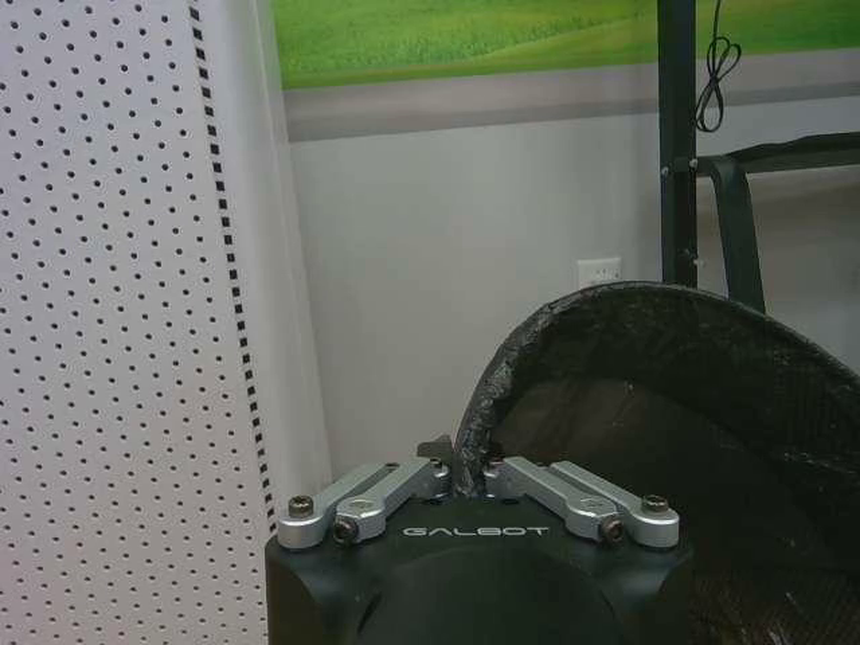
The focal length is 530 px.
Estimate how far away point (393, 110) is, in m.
0.887
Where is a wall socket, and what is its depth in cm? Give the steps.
Location: (595, 272)
Edges: (578, 274), (621, 271)
Size in the image = sqrt((621 - 578)^2 + (274 - 271)^2) = 43 px
Physical size ≈ 8.0 cm
Distance = focal length * physical size / size in the image = 530 * 8.0 / 43 = 98.6 cm
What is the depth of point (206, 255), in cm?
40.0
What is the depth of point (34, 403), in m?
0.403
